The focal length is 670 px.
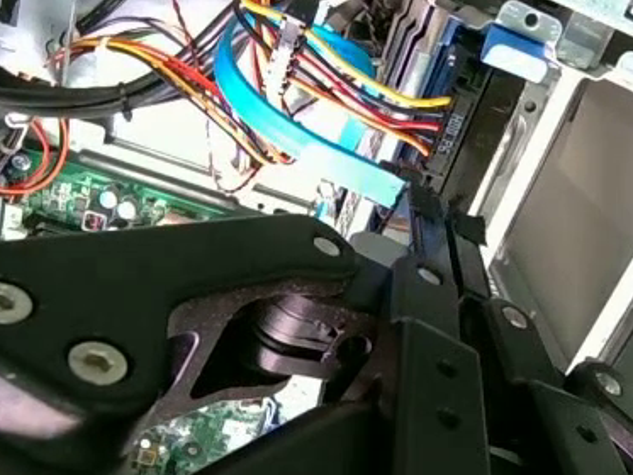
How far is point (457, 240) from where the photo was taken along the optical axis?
15.0 centimetres

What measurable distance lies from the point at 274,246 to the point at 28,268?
37 millimetres

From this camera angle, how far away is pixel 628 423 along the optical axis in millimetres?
107

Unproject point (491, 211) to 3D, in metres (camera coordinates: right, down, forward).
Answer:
(0.054, -0.008, 0.205)

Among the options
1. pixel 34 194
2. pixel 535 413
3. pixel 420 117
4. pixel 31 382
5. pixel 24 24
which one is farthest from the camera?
pixel 34 194

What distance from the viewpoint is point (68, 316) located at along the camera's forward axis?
7.7 cm

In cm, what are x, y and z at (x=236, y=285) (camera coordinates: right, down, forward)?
(-1.1, 0.7, 9.5)

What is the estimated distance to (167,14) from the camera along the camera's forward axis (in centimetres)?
33.1

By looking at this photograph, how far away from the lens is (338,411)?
8.9cm

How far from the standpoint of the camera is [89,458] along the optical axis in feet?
0.232

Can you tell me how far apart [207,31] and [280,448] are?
23.2 centimetres

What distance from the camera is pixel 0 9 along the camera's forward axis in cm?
28.1

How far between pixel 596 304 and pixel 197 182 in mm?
211

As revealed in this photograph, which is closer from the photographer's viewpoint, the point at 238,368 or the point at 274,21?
the point at 238,368

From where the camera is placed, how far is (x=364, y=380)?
102 millimetres

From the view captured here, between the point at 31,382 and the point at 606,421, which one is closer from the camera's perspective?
the point at 31,382

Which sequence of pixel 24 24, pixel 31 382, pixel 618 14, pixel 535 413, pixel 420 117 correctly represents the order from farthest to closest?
1. pixel 24 24
2. pixel 420 117
3. pixel 618 14
4. pixel 535 413
5. pixel 31 382

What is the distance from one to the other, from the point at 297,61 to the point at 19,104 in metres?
0.132

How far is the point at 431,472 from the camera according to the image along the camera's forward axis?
0.234ft

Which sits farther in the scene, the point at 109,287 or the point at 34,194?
the point at 34,194

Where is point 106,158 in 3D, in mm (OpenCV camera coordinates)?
(-106, -40, 359)

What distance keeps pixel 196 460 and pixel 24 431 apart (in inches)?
15.08
